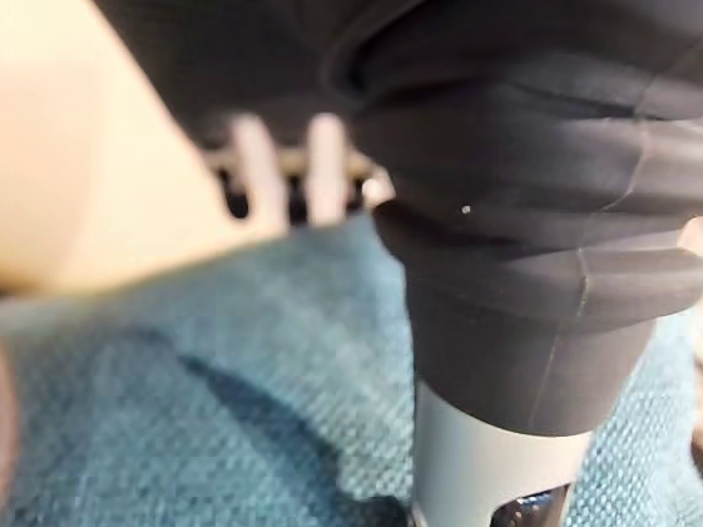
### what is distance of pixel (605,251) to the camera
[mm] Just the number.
68

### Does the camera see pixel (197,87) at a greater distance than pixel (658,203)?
yep

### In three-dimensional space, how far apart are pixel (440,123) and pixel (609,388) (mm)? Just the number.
59

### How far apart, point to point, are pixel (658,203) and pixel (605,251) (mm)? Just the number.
10

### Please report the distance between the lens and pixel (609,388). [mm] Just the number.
75

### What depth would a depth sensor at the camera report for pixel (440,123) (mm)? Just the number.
66

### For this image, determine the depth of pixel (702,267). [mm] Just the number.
68

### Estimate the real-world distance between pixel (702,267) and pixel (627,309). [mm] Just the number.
15

